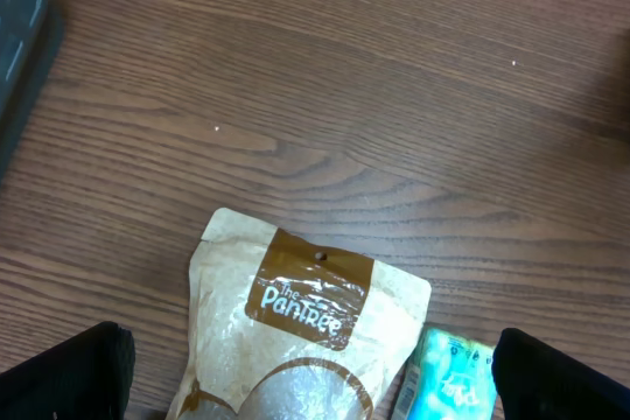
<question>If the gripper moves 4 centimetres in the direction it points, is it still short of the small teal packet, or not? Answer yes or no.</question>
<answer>Yes.</answer>
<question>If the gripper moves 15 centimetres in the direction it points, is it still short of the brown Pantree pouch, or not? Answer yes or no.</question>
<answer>No.</answer>
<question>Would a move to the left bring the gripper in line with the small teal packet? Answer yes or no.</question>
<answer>No.</answer>
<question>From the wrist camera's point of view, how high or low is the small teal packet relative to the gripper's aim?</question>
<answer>Down 12.7 centimetres.</answer>
